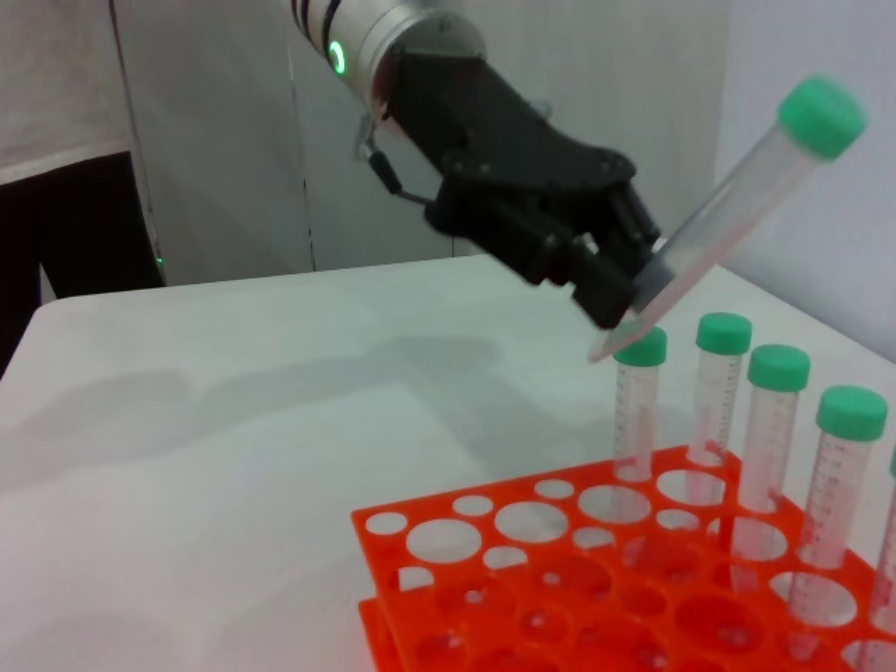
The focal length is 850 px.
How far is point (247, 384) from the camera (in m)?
0.593
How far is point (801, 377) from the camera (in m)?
0.319
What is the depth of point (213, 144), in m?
1.992
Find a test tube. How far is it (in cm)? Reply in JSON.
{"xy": [641, 360], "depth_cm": 34.5}
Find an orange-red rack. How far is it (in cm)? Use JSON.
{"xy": [651, 601], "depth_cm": 31.6}
